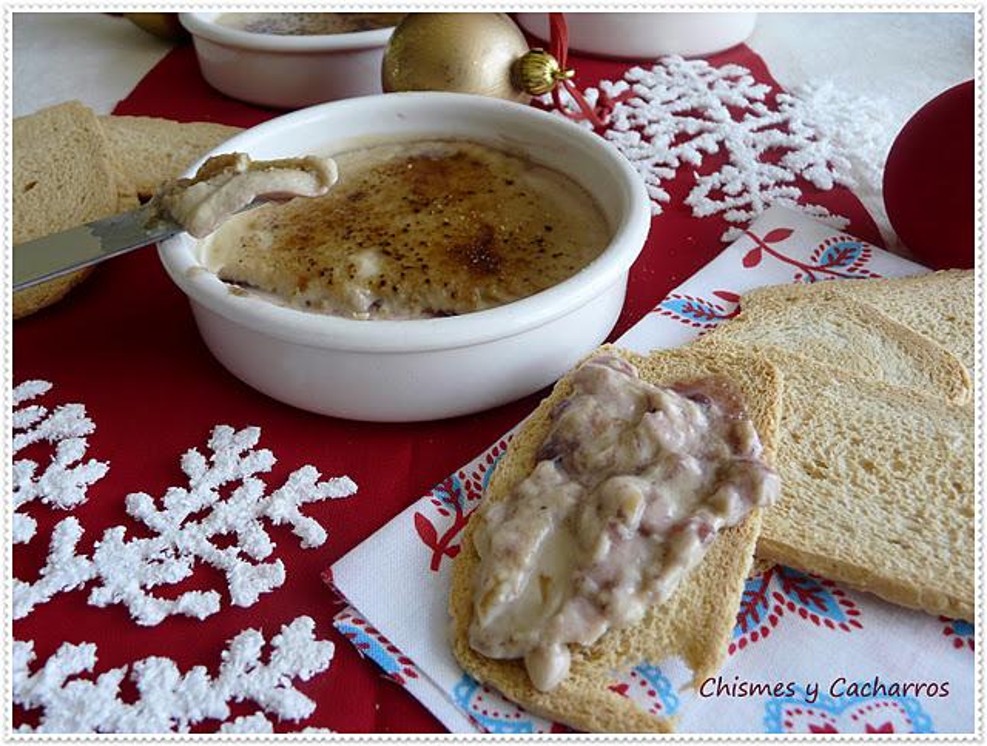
From where the picture was taken, the white napkin is about 0.32 meters away.
The estimated depth of the butter knife at (94, 242) from the camera is 0.35 meters.
The white glitter snowflake ornament at (190, 537) appears at a camera distance of 0.33 meters.
In the real scene, the butter knife at (94, 242) and the slice of toast at (662, 625) are separated by 0.17 meters, point to point.
